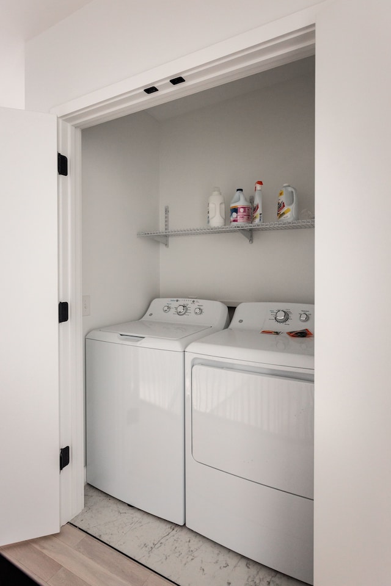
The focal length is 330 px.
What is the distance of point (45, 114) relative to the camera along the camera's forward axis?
1.62 metres

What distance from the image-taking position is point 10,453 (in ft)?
5.26

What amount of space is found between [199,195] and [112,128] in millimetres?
762

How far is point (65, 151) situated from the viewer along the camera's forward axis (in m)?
1.72

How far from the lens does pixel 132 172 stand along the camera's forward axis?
8.01 ft

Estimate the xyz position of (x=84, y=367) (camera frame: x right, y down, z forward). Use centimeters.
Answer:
(-68, 46, 205)

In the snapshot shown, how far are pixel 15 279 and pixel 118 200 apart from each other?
972mm

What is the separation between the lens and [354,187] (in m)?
0.93

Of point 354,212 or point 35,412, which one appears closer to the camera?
point 354,212

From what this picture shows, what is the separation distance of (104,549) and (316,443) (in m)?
1.27

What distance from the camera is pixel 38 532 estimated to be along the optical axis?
166 cm

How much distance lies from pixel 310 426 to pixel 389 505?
456 millimetres

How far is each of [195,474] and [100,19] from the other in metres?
2.22

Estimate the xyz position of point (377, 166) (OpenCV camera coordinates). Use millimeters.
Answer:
(490, -340, 899)

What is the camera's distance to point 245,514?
1.51 m

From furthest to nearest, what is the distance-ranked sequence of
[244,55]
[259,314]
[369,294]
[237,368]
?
[259,314]
[237,368]
[244,55]
[369,294]

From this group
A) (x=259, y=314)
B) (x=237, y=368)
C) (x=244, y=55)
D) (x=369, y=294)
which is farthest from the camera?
(x=259, y=314)

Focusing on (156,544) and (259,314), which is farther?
(259,314)

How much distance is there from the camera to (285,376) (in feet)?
4.71

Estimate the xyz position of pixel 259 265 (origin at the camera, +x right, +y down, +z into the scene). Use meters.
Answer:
(0.45, -0.19, 2.33)

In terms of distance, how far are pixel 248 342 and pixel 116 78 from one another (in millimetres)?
1359

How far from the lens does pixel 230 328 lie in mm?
2105

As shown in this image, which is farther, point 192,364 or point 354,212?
point 192,364
